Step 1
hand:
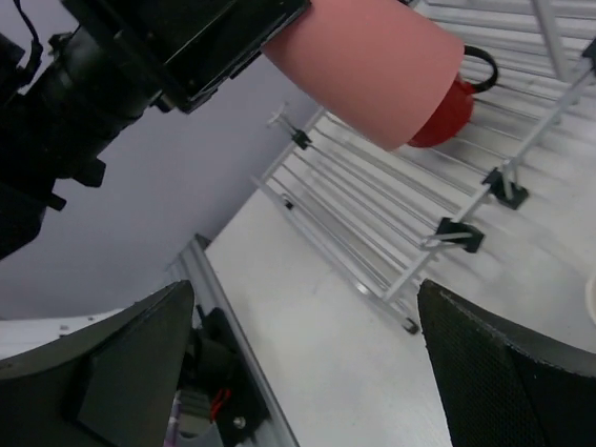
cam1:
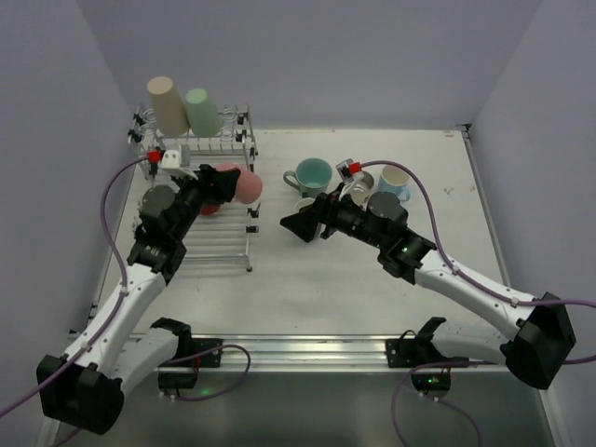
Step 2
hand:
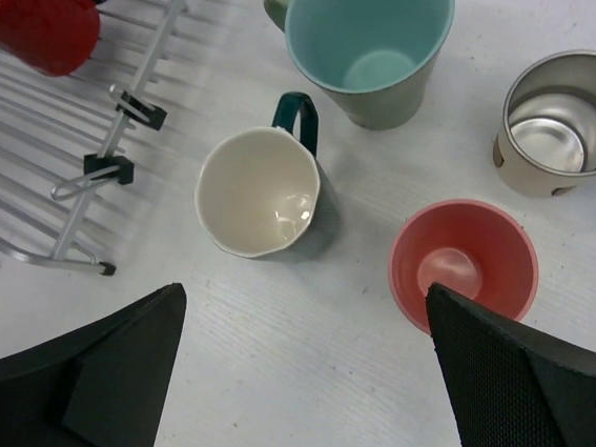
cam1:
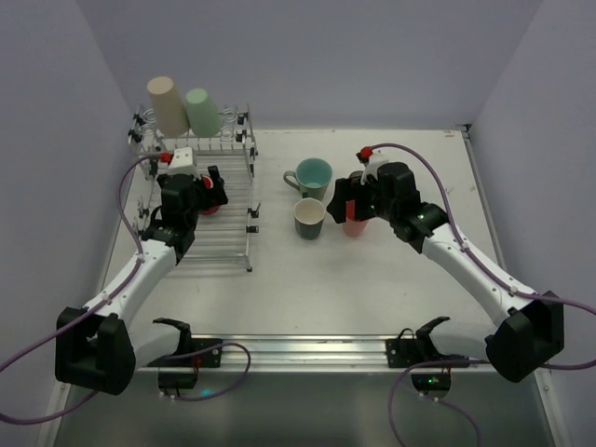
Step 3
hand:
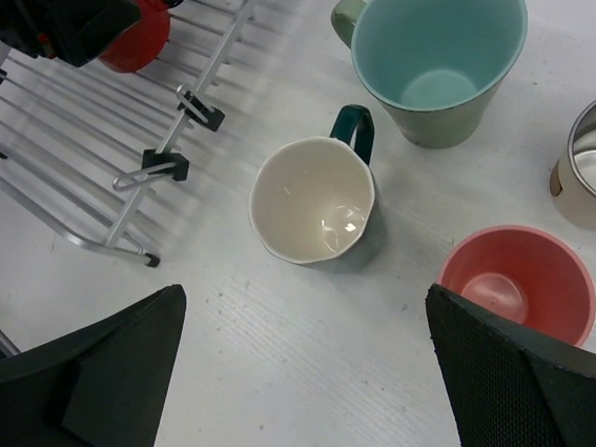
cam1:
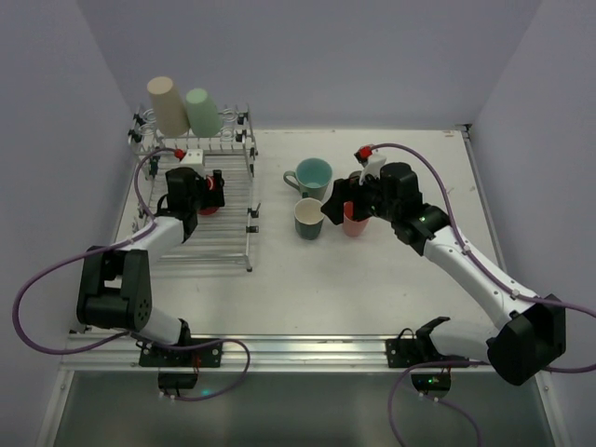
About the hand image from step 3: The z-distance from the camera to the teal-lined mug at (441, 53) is 33.1 centimetres.
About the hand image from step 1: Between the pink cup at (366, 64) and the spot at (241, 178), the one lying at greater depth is the spot at (241, 178).
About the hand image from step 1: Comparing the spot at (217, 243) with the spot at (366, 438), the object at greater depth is the spot at (217, 243).
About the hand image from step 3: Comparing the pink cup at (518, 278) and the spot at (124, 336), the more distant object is the pink cup at (518, 278).
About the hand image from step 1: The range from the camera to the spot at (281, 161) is 66.7 centimetres.
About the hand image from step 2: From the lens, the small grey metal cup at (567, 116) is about 30.1 centimetres away.
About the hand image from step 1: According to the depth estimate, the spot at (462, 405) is 10.7 centimetres from the camera.
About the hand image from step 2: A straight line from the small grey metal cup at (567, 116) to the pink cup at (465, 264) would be 13.1 centimetres long.
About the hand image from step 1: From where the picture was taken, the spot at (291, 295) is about 54.6 centimetres away.
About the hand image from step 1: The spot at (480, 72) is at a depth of 52.3 centimetres.
